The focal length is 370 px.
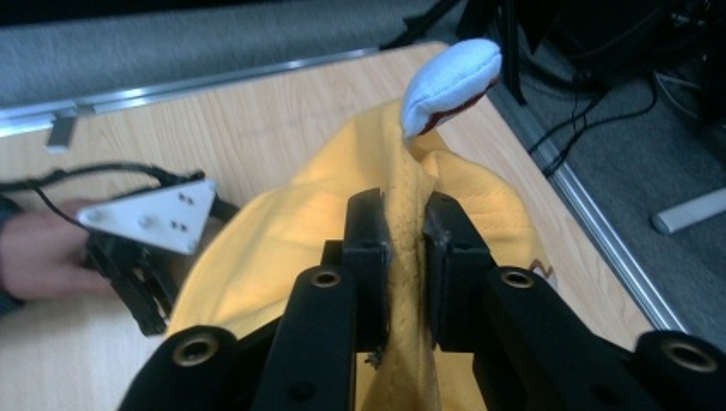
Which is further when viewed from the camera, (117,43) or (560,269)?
(117,43)

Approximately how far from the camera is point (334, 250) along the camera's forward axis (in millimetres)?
87

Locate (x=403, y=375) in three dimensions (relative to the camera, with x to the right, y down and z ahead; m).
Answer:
(0.009, 0.037, 0.081)

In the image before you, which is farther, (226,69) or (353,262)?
(226,69)

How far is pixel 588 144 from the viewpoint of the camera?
1343 millimetres

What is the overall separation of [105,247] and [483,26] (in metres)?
1.44

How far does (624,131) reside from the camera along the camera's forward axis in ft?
4.59

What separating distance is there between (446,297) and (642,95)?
1.88 m

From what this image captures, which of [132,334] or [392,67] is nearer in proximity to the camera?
[132,334]

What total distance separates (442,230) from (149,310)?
0.27 metres

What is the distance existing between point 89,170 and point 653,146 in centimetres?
171.3

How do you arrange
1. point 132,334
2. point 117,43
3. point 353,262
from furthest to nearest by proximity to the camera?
point 117,43 → point 132,334 → point 353,262

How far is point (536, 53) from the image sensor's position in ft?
4.87

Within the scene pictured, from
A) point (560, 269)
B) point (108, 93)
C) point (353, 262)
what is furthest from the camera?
point (108, 93)

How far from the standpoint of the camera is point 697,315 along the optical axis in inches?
42.90

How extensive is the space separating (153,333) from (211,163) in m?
0.20

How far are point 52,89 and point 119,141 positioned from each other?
990 millimetres

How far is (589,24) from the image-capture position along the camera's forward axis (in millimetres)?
1204

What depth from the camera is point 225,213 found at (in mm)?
361

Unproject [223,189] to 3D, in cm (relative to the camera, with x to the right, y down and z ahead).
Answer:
(-15.1, -1.7, 40.5)

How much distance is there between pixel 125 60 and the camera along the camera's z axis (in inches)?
46.11

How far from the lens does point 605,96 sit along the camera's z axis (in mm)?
1468

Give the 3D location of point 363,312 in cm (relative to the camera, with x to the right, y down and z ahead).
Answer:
(0.0, 2.3, 8.0)
